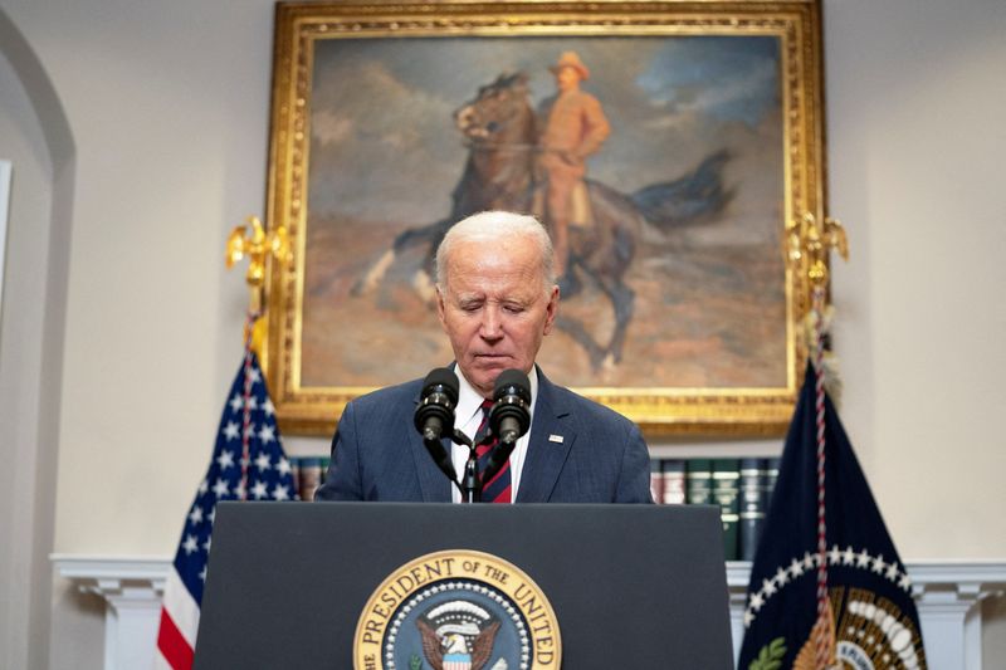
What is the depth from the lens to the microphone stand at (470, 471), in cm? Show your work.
Edges: (464, 433), (464, 502)
Actual span across the line of sight ~ 11.5 cm
Apparent span = 502 - 433 = 69 px
Focal length ~ 1270 px
Depth = focal length * actual span / apparent span = 1270 * 11.5 / 69 = 211.7 cm
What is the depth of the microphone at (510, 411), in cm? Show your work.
Edges: (513, 369), (509, 444)
Actual span across the line of sight ~ 12.5 cm
Apparent span = sqrt((513 - 509)**2 + (444 - 369)**2) = 75 px
Depth = focal length * actual span / apparent span = 1270 * 12.5 / 75 = 211.7 cm
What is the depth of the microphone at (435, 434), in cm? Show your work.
Edges: (448, 367), (450, 481)
Actual span across the line of sight ~ 19.0 cm
Apparent span = sqrt((450 - 448)**2 + (481 - 367)**2) = 114 px
Depth = focal length * actual span / apparent span = 1270 * 19.0 / 114 = 211.7 cm
